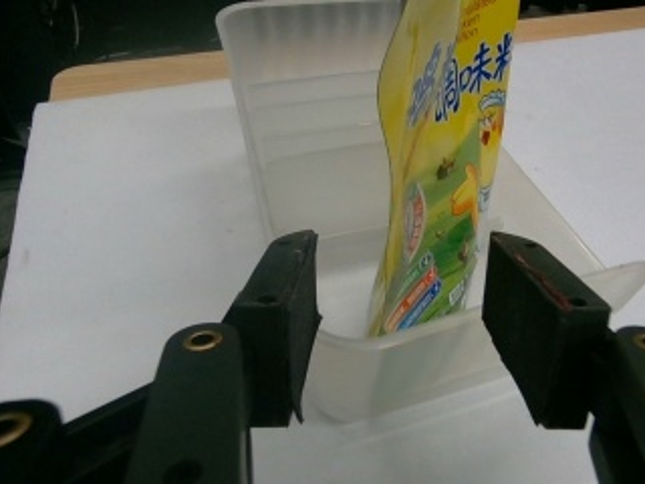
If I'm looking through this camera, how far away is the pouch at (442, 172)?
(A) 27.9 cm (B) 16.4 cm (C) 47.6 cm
B
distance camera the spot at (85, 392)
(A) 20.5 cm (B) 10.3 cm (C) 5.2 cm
A
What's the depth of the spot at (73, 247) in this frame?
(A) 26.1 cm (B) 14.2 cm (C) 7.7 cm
A
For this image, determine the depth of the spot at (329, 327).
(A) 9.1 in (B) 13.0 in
A
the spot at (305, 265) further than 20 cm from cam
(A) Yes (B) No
B
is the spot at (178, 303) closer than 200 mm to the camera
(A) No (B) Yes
A
